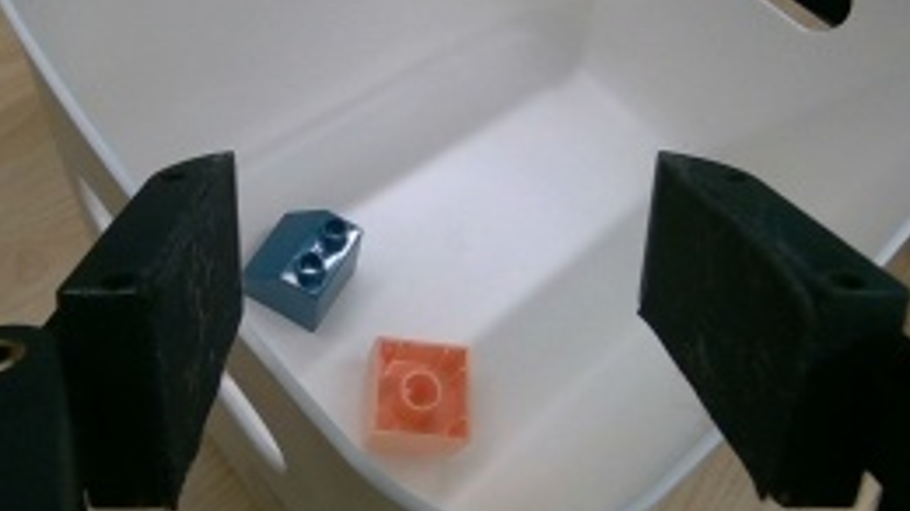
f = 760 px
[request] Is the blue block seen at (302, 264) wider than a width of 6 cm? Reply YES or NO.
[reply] NO
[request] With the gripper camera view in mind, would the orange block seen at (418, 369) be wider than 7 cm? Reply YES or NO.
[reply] NO
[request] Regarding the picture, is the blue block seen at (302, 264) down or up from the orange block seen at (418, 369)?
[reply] up
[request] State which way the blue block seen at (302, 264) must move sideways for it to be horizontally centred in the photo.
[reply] right
